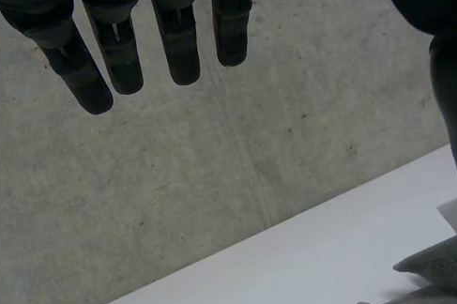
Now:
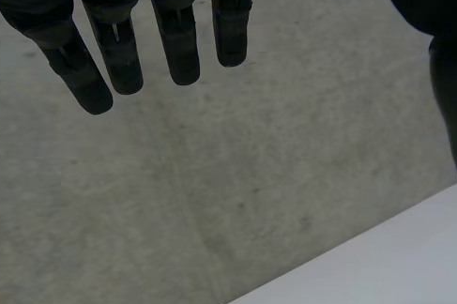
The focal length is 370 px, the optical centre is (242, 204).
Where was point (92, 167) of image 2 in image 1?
[148, 87]
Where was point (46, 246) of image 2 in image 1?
[108, 162]
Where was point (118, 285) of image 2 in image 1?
[174, 203]
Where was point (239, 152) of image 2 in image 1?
[289, 76]
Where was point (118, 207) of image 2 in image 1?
[173, 128]
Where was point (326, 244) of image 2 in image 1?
[370, 173]
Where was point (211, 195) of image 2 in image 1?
[261, 119]
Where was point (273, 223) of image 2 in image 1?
[320, 150]
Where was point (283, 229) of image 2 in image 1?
[329, 156]
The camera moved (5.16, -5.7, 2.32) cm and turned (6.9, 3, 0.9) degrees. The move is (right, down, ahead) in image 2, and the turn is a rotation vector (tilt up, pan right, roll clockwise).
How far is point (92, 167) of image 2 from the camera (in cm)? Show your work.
Match in image 1: (148, 87)
Lens distortion: small
Corrected for the turn = (148, 87) rotated by (-6.9, -3, -0.9) degrees = (129, 135)
Parallax in x = 129 - 92 = 37 px
Pixels from centre = 129 - 242 = -113 px
Depth = (focal length × move right - pixels from centre × move ahead) / parallax = (370 × 5.16 - (-113) × 2.32) / 37 = (1909.2 - (-262.16)) / 37 = 2171.36 / 37 = 58.7 cm
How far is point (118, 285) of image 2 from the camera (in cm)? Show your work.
Match in image 1: (174, 203)
Lens distortion: small
Corrected for the turn = (174, 203) rotated by (-6.9, -3, -0.9) degrees = (154, 249)
Parallax in x = 154 - 118 = 36 px
Pixels from centre = 154 - 242 = -88 px
Depth = (focal length × move right - pixels from centre × move ahead) / parallax = (370 × 5.16 - (-88) × 2.32) / 36 = (1909.2 - (-204.16)) / 36 = 2113.36 / 36 = 58.7 cm
